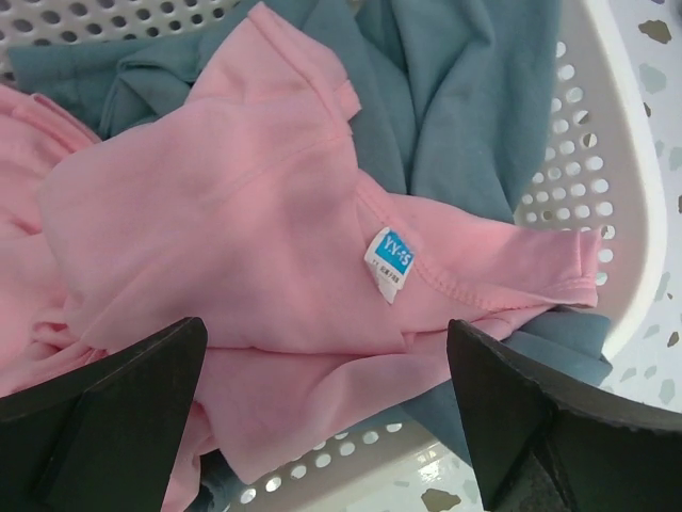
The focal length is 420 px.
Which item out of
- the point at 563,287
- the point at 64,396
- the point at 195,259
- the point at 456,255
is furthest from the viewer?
the point at 456,255

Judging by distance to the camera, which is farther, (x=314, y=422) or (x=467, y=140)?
(x=467, y=140)

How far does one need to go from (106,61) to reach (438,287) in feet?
0.621

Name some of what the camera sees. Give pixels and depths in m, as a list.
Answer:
- crumpled pink t-shirt (213, 235): 0.154 m
- teal-blue t-shirt (469, 107): 0.218 m
- white basket (602, 160): 0.200 m

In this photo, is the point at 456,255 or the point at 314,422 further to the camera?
the point at 456,255

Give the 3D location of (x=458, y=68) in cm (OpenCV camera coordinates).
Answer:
(5.1, -8.8, 19.1)

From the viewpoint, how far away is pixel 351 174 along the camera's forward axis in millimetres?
174

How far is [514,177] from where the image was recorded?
23.7 centimetres

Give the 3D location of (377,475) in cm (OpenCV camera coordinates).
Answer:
(1.2, 8.5, 16.4)

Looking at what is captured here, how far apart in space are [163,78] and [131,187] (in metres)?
0.070

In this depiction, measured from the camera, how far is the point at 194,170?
0.512 ft

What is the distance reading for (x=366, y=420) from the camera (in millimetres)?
176

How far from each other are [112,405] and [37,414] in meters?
0.021

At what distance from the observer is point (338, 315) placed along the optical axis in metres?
0.176

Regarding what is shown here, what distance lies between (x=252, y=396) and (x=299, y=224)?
69 mm

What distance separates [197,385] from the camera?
14.7 cm

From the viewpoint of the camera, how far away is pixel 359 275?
0.182 metres

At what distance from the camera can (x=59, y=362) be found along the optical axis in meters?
0.160
